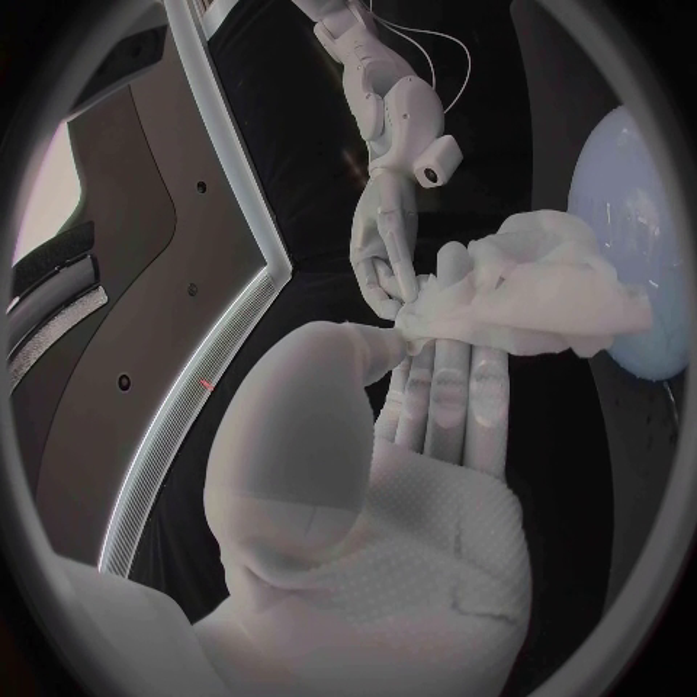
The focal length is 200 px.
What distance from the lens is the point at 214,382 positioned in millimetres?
1102

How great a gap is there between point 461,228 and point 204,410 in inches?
70.48

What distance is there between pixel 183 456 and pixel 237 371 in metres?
0.556

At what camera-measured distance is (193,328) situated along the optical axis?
3.189 feet

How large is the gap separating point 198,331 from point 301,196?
100.5cm

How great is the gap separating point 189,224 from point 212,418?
0.948 m

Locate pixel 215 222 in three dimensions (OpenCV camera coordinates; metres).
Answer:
(-0.876, -0.664, 1.005)

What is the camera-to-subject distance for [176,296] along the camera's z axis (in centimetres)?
86.0

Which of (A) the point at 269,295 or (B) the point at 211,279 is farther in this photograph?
(A) the point at 269,295

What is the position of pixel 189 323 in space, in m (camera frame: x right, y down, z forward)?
(-0.963, -0.130, 0.945)

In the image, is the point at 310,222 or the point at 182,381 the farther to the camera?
the point at 310,222

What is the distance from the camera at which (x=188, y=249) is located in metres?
0.880

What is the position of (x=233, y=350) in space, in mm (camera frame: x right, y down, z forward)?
(-803, 3, 1212)

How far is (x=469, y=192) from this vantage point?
80.9 cm

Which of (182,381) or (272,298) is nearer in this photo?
(182,381)

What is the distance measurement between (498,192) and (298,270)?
150.2 cm

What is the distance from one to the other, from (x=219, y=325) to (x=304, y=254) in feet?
2.619

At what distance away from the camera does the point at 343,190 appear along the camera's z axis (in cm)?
110.0

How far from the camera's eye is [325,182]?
1098 millimetres

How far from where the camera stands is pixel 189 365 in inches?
37.75

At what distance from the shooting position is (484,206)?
811 mm
